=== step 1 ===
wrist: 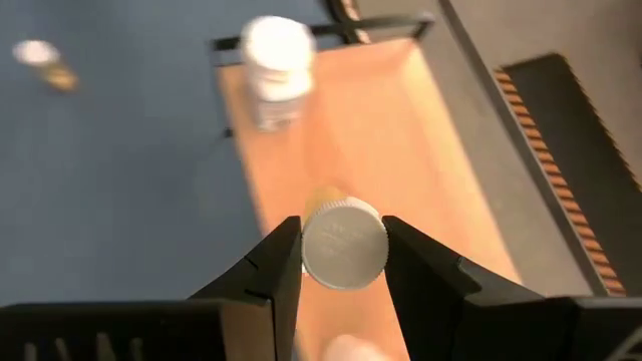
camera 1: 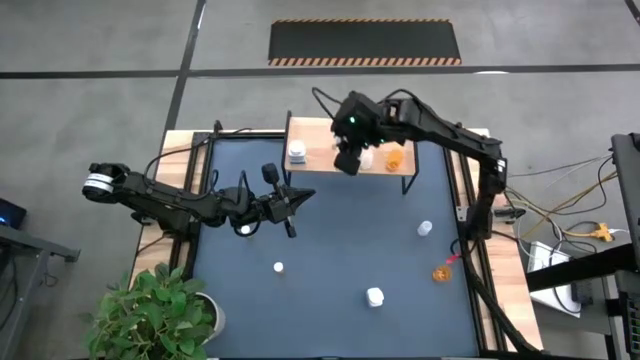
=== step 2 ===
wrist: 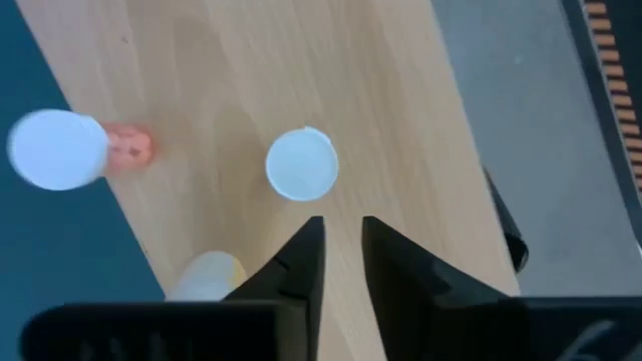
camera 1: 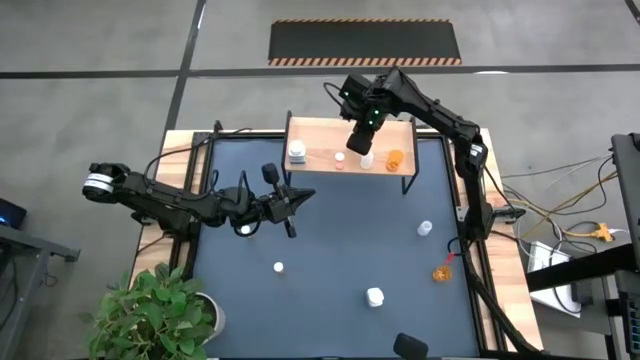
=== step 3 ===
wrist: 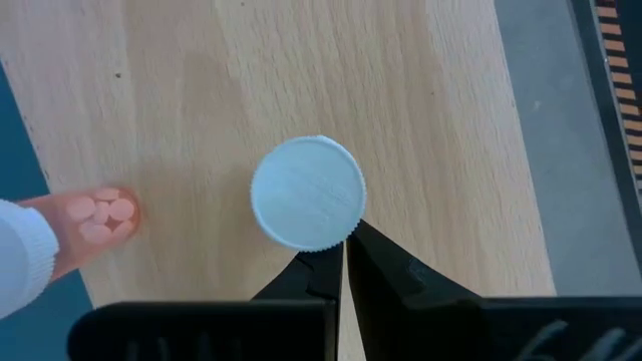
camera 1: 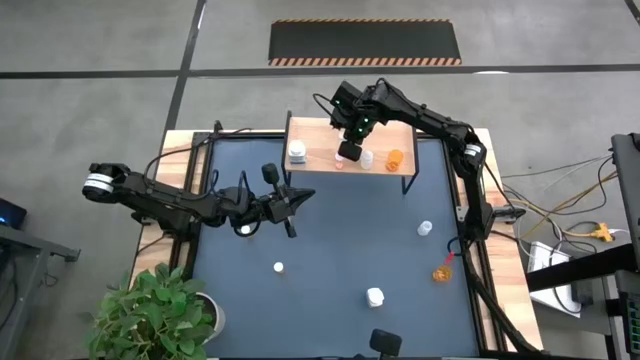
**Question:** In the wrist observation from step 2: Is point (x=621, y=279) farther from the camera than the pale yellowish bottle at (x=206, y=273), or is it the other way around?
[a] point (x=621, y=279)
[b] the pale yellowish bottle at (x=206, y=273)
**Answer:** a

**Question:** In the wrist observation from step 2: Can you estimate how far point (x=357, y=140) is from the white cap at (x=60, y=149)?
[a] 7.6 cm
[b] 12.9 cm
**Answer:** b

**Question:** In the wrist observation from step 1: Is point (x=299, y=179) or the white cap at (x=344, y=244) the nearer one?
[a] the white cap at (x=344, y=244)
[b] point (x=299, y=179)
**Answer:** a

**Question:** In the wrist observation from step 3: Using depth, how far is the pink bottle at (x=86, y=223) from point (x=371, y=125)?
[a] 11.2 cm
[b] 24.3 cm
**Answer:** a

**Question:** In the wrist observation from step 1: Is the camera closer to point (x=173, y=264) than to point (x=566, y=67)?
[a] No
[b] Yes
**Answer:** b

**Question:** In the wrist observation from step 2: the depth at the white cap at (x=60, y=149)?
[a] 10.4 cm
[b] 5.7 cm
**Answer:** a

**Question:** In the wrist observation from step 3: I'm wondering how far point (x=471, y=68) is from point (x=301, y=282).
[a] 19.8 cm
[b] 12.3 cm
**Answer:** b

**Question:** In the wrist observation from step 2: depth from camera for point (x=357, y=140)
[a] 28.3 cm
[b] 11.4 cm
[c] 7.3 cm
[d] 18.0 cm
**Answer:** d

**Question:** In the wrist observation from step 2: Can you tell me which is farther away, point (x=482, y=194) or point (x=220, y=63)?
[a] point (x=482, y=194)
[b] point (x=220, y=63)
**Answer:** a

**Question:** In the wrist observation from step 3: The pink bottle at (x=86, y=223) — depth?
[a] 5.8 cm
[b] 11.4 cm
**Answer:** b

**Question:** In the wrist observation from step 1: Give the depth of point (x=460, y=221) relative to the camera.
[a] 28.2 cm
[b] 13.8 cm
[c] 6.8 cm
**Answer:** a

